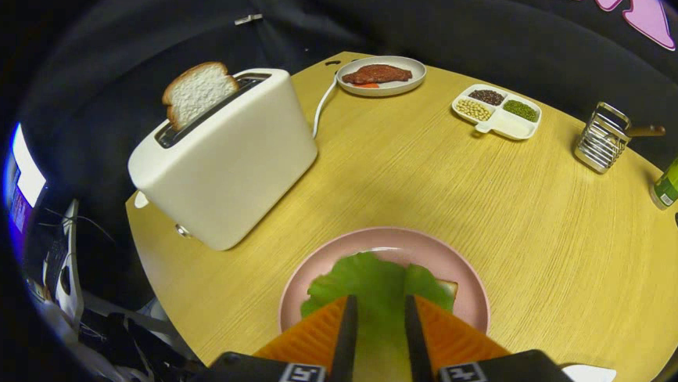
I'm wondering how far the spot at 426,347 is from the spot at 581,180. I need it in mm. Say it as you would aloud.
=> Three hundred eighty-four millimetres
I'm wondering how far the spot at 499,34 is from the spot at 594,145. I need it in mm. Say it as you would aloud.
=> Three hundred fifty-five millimetres
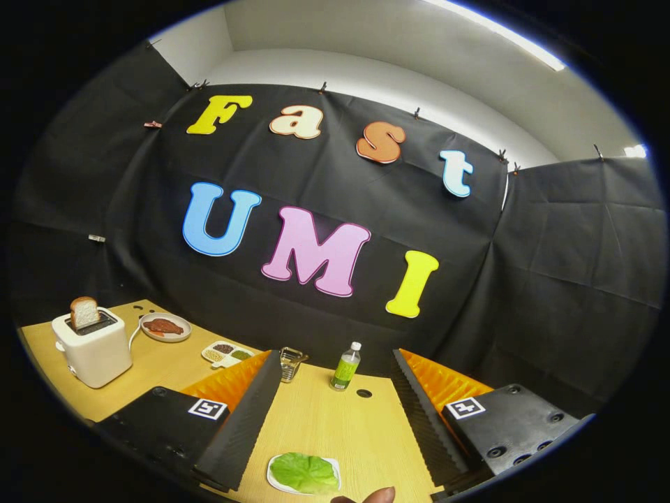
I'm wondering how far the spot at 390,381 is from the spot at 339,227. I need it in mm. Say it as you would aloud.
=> Seven hundred four millimetres
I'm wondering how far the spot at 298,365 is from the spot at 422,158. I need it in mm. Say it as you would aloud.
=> One thousand fifty-two millimetres
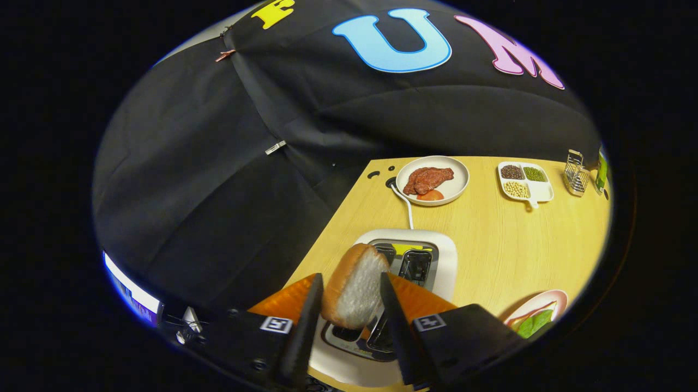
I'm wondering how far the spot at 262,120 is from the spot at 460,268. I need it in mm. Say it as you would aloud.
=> Nine hundred forty-four millimetres
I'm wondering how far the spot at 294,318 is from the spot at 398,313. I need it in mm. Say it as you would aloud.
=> Fifty-eight millimetres
